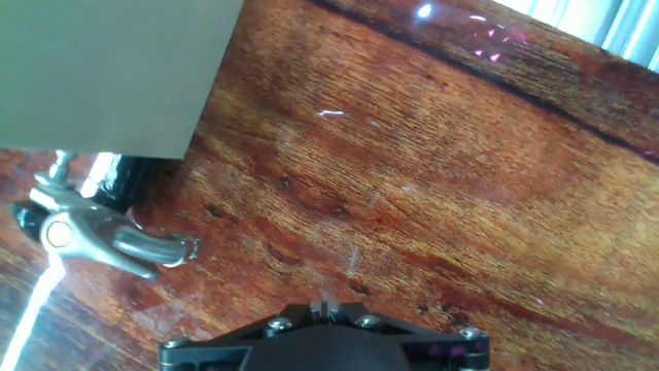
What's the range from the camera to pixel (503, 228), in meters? Roughly 0.392m.
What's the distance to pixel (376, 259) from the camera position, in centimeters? Roughly 40.5cm.
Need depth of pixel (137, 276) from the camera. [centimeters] Roughly 43.4cm.
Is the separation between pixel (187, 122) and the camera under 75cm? Yes.
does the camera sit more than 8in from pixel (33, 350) Yes.
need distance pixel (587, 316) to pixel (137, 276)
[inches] Roughly 15.5in.
